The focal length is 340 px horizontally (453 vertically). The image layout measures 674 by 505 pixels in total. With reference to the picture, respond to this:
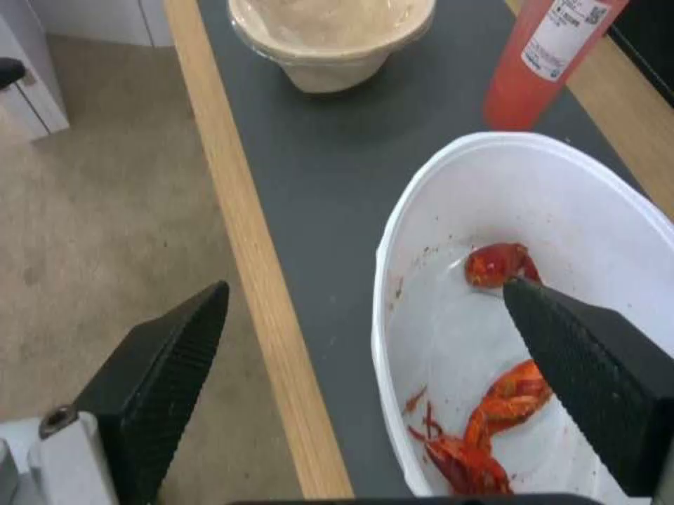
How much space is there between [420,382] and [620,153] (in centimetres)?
34.6

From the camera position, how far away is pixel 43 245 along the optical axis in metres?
1.067

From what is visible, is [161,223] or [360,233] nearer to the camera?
[360,233]

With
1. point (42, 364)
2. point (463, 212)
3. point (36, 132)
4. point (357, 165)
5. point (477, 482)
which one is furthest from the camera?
point (36, 132)

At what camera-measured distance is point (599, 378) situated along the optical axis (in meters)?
0.080

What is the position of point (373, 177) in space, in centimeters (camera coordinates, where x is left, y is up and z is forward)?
(-3.4, 5.7, 33.3)

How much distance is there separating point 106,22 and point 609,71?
164.7cm

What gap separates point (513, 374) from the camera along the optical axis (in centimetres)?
25.3

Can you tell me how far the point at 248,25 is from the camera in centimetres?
29.3

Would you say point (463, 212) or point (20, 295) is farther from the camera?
point (20, 295)

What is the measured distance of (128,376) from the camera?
78mm

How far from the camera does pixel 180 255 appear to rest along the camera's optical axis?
3.659 feet

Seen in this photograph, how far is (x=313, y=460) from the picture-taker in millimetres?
249

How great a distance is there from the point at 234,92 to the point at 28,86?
121.5 centimetres

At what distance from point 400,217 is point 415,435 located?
0.423 feet

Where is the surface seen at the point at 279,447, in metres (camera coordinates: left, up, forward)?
(0.174, -0.428, 1.006)

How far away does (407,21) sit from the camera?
32.8 cm

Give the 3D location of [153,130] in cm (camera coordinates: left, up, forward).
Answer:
(68.4, 35.1, 124.6)

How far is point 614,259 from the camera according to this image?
263 mm

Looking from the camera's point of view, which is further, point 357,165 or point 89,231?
point 89,231

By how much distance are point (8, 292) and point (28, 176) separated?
31.5 centimetres

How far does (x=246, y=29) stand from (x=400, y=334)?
23.0 cm

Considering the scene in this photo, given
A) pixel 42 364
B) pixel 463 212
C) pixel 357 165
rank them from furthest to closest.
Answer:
1. pixel 42 364
2. pixel 357 165
3. pixel 463 212
